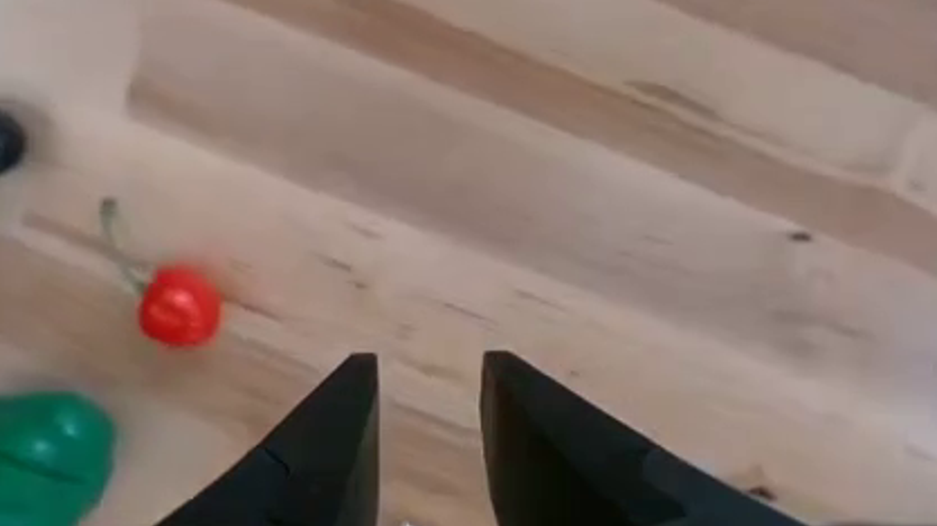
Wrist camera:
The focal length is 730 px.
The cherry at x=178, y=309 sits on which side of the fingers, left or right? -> left
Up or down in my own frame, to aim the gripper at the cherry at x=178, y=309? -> down
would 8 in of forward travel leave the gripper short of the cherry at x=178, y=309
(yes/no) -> no
